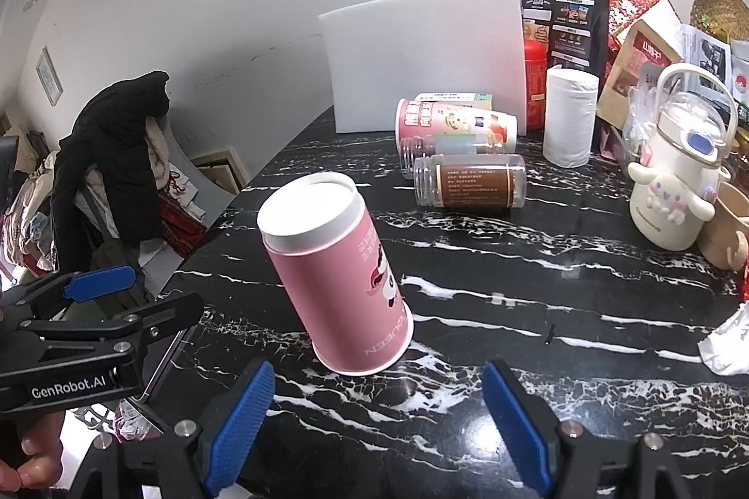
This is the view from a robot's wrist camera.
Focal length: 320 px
Q1. Camera-to-pink cup at column 320, row 239 range? Use mm.
A1. 159 millimetres

Q2. Camera-to-paper roll at column 570, row 90 range? Use mm.
A2. 290 millimetres

Q3. How broad is the pink cup at column 320, row 239? Use mm.
A3. 64 millimetres

Q4. Distance between the paper roll at column 570, row 90 and the pink cup at column 320, row 239 please
Use mm.
A4. 367 millimetres

